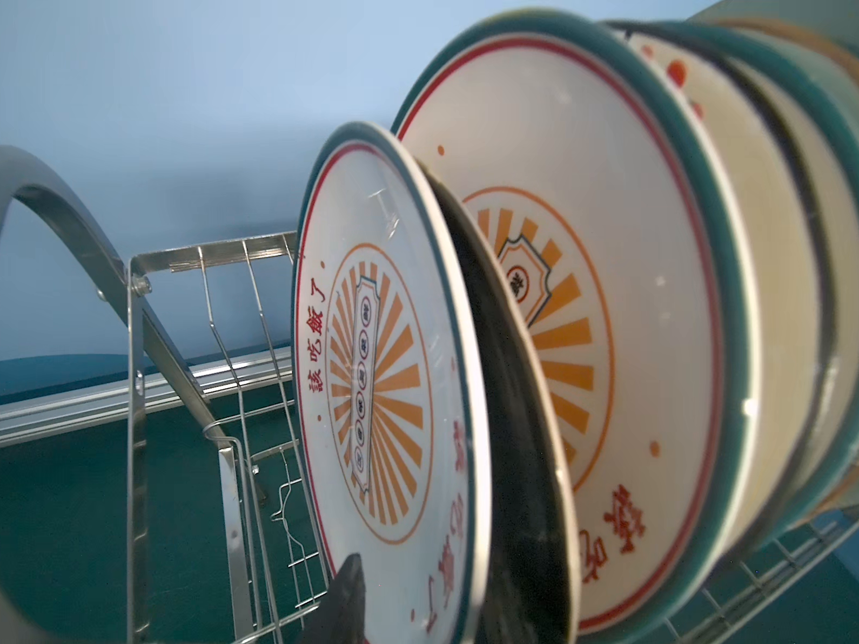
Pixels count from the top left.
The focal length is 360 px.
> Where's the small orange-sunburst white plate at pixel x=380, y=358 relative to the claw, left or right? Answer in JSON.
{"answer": "left"}
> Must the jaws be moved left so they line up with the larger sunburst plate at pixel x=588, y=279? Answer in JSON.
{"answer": false}
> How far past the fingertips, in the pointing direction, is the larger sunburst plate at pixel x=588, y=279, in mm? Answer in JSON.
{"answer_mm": 33}
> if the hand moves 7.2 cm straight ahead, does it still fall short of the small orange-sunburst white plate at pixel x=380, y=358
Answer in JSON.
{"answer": false}
